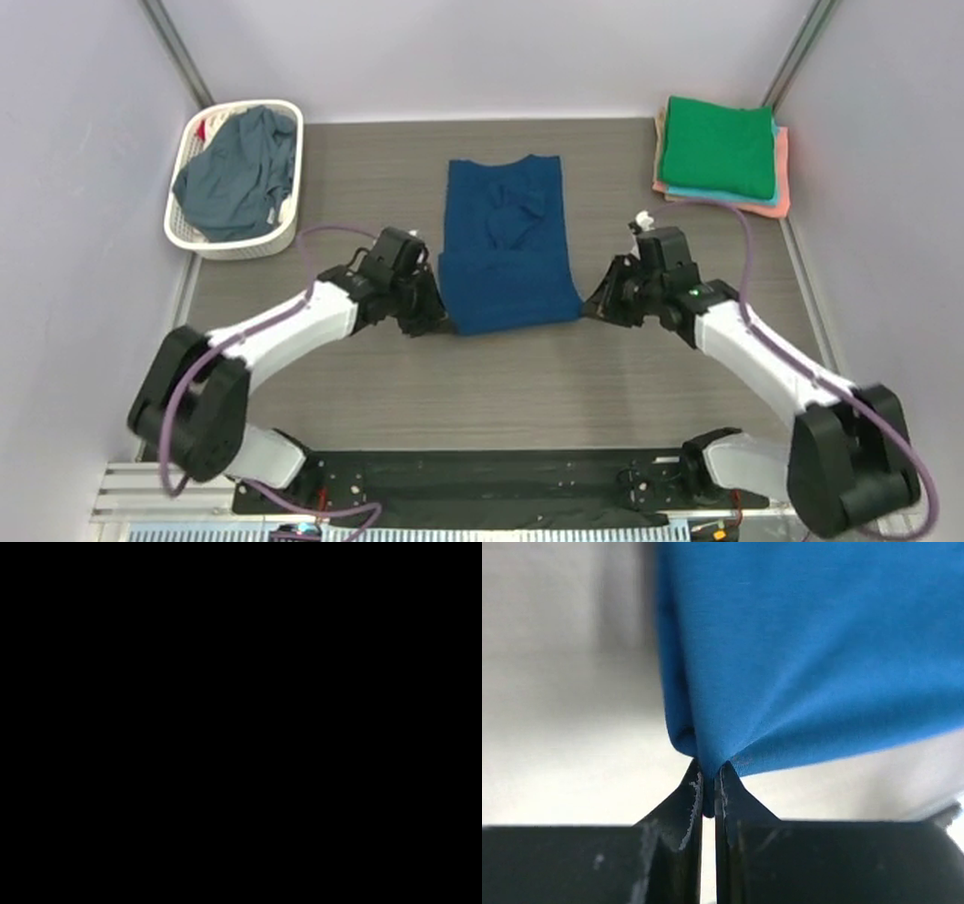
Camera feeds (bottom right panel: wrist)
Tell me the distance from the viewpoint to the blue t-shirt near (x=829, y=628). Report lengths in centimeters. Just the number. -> 17.3
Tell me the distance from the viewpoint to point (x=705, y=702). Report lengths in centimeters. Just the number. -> 14.0
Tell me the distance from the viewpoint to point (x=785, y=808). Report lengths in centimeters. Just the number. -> 28.2
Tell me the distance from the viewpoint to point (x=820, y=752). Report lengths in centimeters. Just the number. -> 18.1
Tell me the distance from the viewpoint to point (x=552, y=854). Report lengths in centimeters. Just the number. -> 3.2
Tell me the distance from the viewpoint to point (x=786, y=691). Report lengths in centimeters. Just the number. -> 16.5
